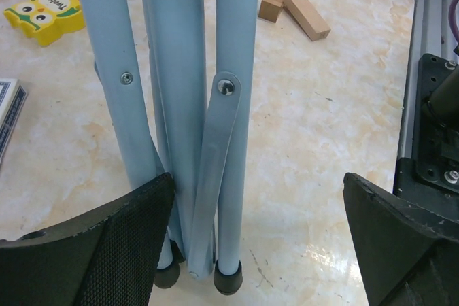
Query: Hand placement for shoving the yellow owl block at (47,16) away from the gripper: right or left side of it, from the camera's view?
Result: Right
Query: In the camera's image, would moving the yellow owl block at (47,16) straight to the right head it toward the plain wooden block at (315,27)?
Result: Yes
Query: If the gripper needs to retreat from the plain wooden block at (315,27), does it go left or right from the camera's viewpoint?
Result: Left
